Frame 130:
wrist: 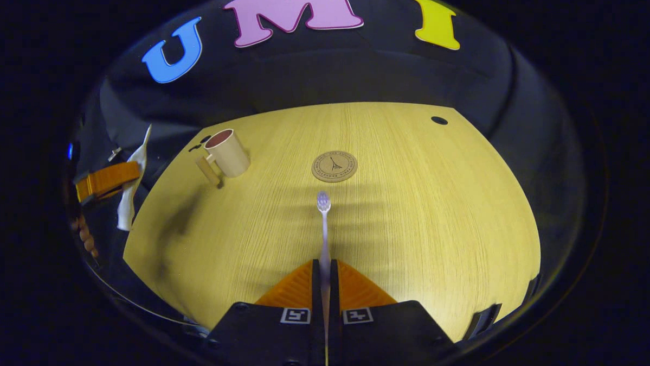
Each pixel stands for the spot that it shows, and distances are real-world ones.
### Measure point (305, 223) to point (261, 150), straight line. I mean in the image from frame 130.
26.2 centimetres.

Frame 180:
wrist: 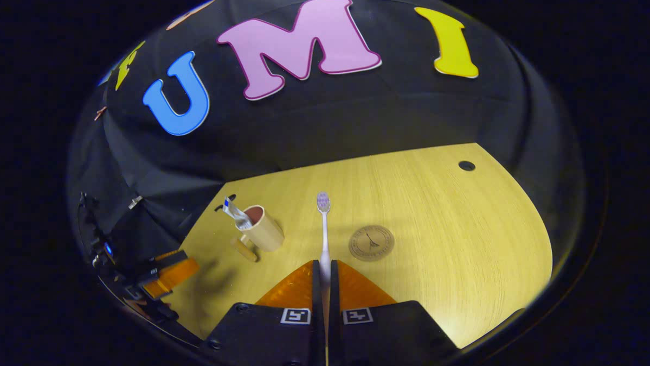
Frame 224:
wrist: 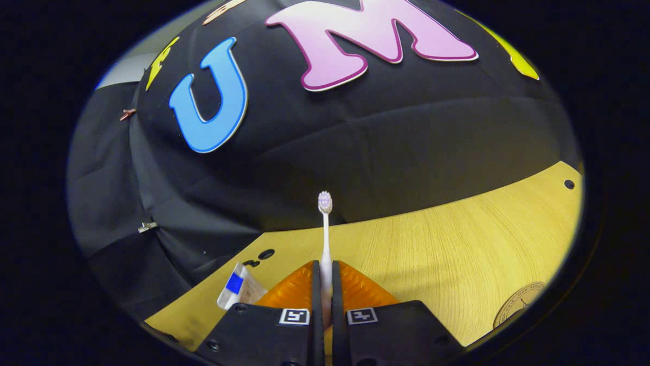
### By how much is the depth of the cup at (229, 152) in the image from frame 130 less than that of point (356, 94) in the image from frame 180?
7.9 centimetres.

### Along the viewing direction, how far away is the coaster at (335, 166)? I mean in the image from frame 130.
33.8 centimetres.

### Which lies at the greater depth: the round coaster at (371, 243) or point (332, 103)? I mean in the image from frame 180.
Point (332, 103).

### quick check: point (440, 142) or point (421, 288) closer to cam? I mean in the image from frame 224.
Point (421, 288).

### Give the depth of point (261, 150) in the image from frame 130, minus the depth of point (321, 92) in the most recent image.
14.6 centimetres.

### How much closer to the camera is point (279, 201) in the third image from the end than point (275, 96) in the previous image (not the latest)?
10.6 centimetres.

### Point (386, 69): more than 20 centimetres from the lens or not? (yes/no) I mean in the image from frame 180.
Yes.

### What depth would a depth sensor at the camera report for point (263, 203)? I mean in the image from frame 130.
29.9 centimetres.

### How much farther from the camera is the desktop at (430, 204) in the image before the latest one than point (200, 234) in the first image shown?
7.1 centimetres.

